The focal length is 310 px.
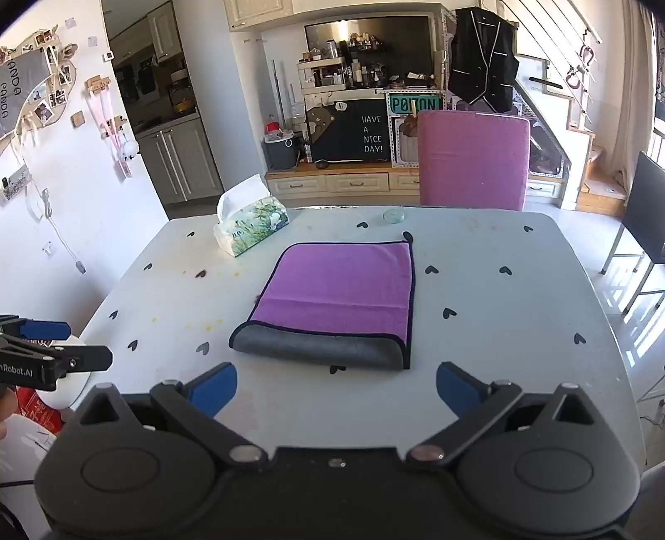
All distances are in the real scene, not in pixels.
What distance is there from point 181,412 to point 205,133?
266.7 centimetres

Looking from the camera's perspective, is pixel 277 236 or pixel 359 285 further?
pixel 277 236

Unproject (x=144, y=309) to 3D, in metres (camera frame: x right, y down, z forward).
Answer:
(-0.459, 0.051, 0.623)

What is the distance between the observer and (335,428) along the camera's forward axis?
1.294 ft

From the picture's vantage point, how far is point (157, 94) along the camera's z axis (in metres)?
2.268

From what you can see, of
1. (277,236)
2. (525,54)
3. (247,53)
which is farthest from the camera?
(247,53)

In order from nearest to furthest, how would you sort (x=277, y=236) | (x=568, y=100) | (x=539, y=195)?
(x=277, y=236)
(x=568, y=100)
(x=539, y=195)

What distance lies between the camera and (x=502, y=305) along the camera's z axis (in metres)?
0.506

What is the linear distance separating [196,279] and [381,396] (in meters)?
0.500

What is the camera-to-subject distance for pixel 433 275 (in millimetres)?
587

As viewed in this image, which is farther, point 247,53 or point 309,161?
point 309,161

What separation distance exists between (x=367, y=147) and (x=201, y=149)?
1.396m

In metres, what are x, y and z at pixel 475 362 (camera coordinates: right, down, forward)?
(0.211, 0.115, 0.436)

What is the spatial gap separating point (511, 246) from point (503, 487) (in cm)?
69.0

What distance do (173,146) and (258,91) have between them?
0.902 meters

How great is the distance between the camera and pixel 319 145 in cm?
218.7

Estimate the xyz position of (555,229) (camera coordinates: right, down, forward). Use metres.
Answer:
(0.557, -0.151, 0.644)

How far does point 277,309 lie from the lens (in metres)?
0.568

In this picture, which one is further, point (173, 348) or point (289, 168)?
point (289, 168)

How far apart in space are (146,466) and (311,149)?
2.451m

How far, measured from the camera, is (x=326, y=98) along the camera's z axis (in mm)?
1915

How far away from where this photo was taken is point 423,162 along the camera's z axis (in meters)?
1.812

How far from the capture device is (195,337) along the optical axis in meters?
0.545
